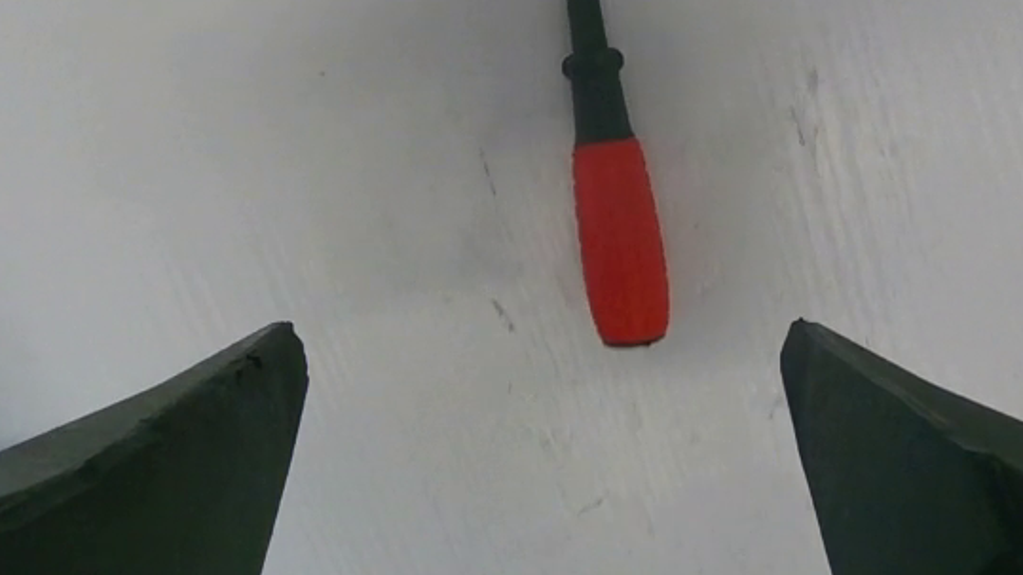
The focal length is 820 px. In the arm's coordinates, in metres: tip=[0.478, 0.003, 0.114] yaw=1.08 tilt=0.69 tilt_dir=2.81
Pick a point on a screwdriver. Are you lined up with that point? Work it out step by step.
Screwdriver: pixel (615, 211)
Spot straight below the gripper: (590, 238)
Error right in the image ≈ 0.007 m
Error up in the image ≈ 0.007 m
Image right, in the arm's axes = (cos(yaw), sin(yaw)) = (cos(1.08), sin(1.08)) = (0.471, 0.882)
Image up, in the arm's axes = (-sin(yaw), cos(yaw)) = (-0.882, 0.471)
Move = error right × image right + error up × image up = 0.007 × (0.471, 0.882) + 0.007 × (-0.882, 0.471) = (-0.003, 0.009) m
New position = tip + move = (0.478, 0.003) + (-0.003, 0.009) = (0.475, 0.012) m
Distance to move = √((-0.003)² + 0.009²) = 0.009 m
Lined up (within 0.02 m)? 0.009 < 0.02, so yes
